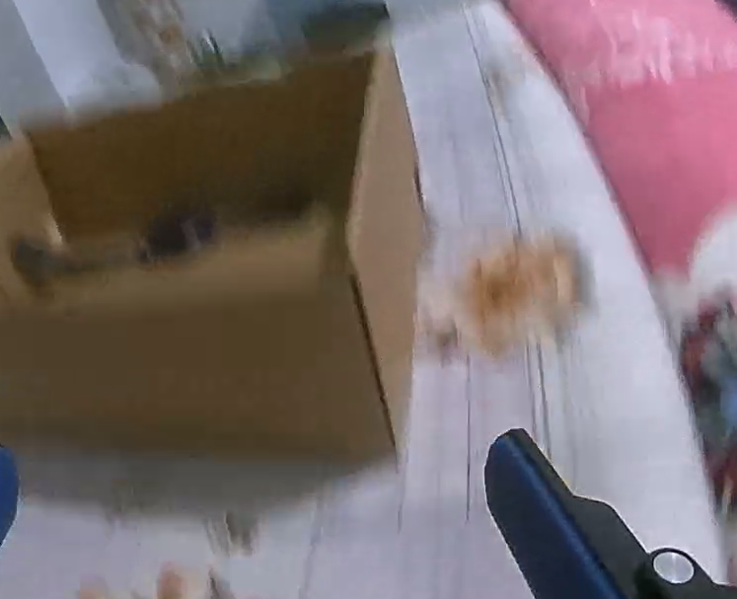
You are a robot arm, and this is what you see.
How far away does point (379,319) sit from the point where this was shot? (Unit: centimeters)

22.2 cm.

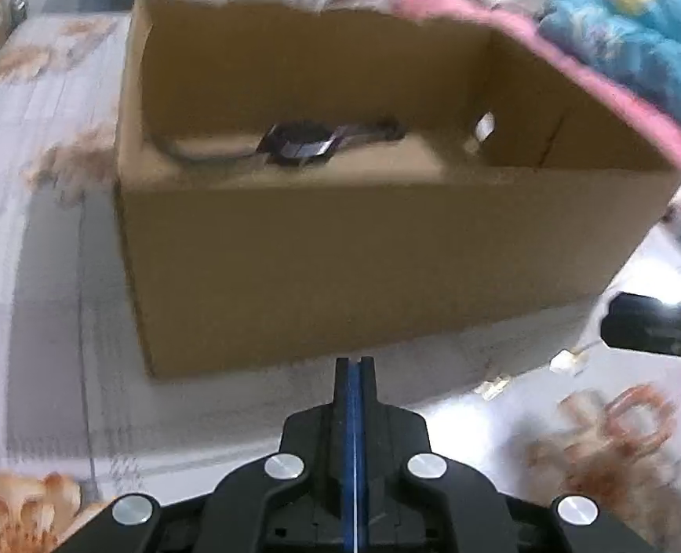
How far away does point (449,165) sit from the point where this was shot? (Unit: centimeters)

38.6 cm.

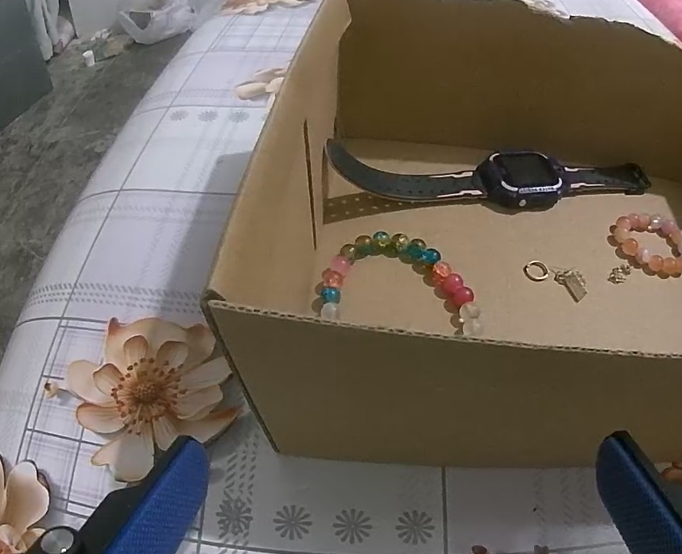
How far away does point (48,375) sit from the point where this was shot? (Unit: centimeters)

21.2 cm.

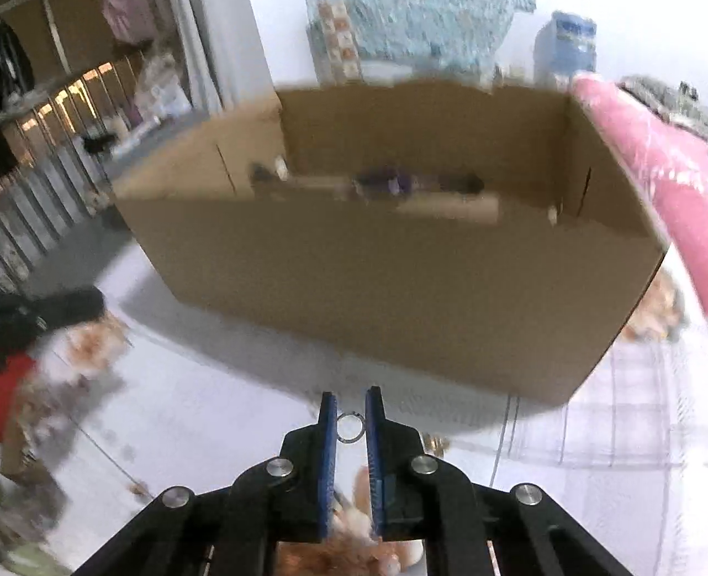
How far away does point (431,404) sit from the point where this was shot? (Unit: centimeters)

17.0 cm.

